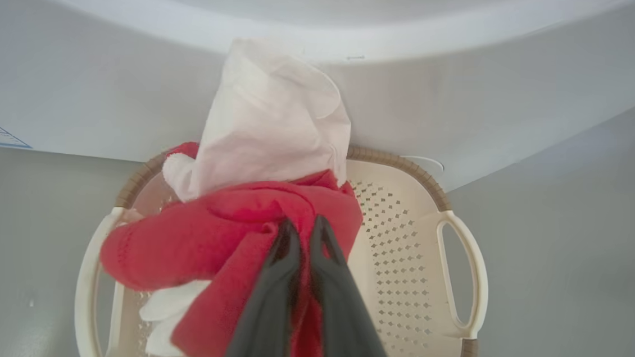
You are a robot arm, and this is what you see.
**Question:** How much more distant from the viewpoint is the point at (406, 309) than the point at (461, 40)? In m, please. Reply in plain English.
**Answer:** It's 0.100 metres farther away.

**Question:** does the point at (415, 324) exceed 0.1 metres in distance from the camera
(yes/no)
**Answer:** Yes

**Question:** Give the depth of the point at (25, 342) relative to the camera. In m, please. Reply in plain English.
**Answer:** I'd estimate 0.243 metres.

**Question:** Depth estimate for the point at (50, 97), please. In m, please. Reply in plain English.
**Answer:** Roughly 0.195 metres.

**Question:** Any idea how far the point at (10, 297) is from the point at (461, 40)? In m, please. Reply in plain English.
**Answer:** roughly 0.454 metres

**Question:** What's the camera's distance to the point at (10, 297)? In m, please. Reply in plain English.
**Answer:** The camera is 0.250 metres from the point at (10, 297).

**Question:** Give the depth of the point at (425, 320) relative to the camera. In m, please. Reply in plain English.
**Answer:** The camera is 0.232 metres from the point at (425, 320).

